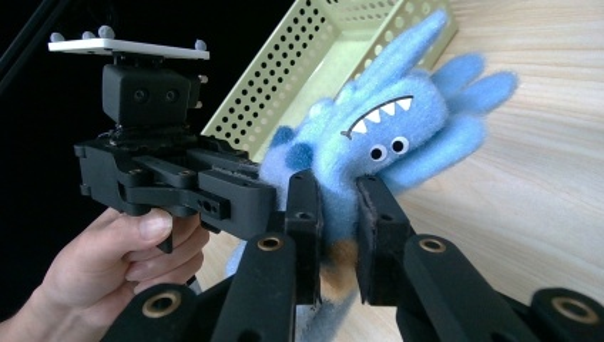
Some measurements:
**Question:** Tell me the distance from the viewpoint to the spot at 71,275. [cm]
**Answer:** 17.6 cm

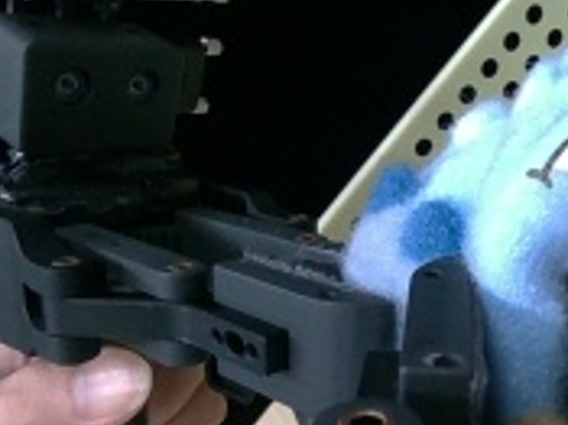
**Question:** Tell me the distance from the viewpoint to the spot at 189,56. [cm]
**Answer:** 22.4 cm

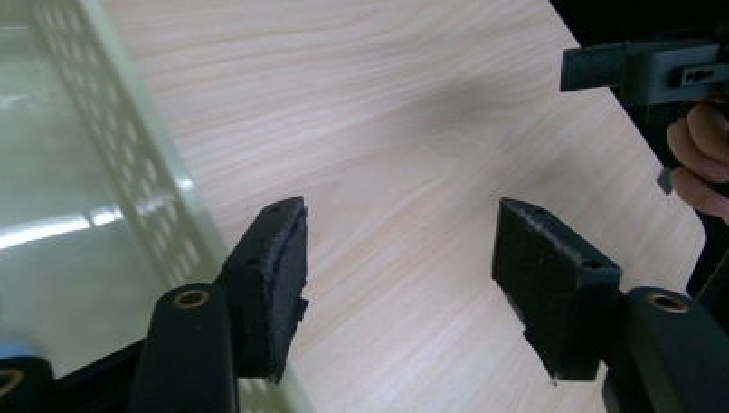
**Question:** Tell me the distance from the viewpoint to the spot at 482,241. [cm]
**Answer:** 28.5 cm

